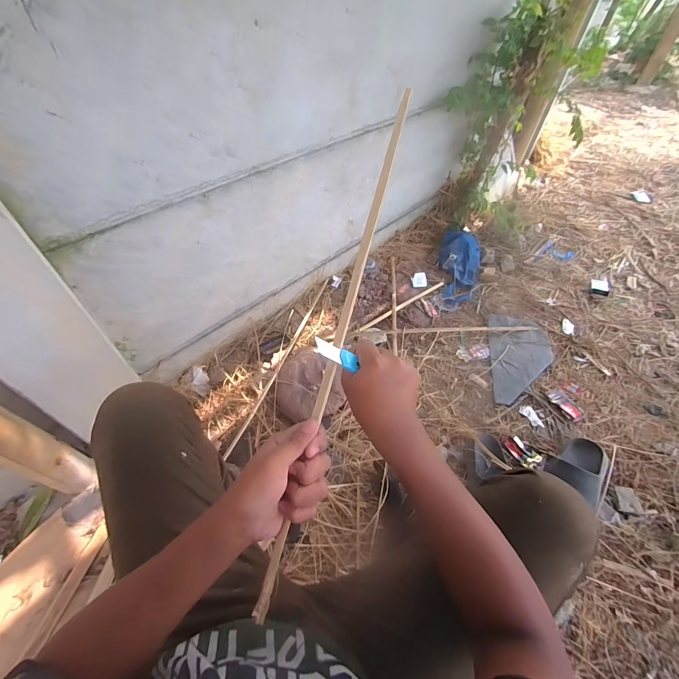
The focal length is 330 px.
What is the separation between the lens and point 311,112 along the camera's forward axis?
844 millimetres

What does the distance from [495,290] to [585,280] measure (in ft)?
1.236

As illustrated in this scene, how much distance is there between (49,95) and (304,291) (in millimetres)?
839

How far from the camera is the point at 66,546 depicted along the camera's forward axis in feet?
2.629

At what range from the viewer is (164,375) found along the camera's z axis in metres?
0.975

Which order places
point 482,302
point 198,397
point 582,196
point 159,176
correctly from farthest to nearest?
point 582,196
point 482,302
point 198,397
point 159,176

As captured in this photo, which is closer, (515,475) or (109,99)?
(515,475)

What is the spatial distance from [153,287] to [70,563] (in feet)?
2.312

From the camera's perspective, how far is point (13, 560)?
761mm

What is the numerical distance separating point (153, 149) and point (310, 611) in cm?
82.2

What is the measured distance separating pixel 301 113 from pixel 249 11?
0.218 m

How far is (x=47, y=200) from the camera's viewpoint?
1.889ft

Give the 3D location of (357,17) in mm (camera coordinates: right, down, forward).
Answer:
(43, -767, 778)

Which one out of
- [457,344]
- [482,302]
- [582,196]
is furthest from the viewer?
[582,196]

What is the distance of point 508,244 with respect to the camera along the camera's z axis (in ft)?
4.901

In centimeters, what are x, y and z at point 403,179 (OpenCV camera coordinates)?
(26.1, -65.4, 133.7)

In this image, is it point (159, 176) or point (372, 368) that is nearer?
point (372, 368)

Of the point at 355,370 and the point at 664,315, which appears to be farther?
the point at 664,315

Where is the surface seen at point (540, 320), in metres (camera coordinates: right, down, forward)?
(0.744, -0.070, 1.210)

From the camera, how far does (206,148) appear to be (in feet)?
2.339

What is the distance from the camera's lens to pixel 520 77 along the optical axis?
3.767ft

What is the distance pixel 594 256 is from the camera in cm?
145.0

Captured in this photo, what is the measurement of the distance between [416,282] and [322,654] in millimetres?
1212
